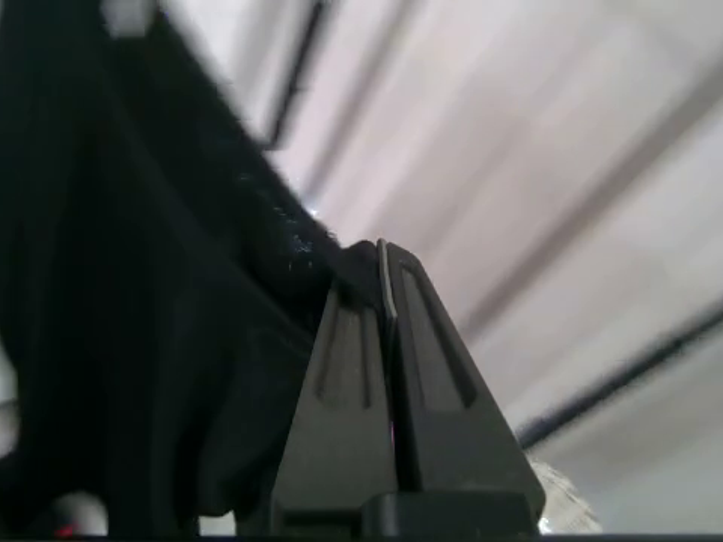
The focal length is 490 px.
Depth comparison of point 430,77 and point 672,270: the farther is point 430,77.
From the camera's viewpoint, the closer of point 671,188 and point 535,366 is point 671,188.
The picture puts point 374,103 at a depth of 124 cm.
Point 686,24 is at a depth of 78 cm.
